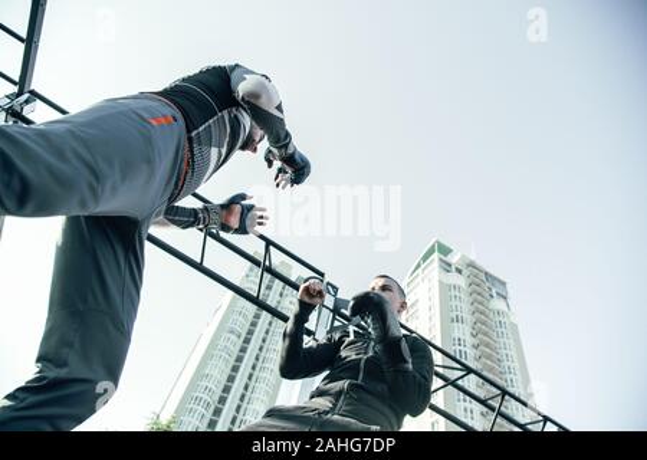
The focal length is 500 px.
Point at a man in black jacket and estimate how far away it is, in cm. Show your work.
Location: (354, 367)
Endpoints: (245, 430), (413, 335)
Apparent span = √((413 - 245)² + (430 - 335)²) = 193 px
Real span ≈ 75.0 cm
Depth = focal length × real span / apparent span = 500 × 75.0 / 193 = 194.3 cm
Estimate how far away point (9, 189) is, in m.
1.01
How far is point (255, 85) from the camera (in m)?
1.67
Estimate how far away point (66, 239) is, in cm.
146.7
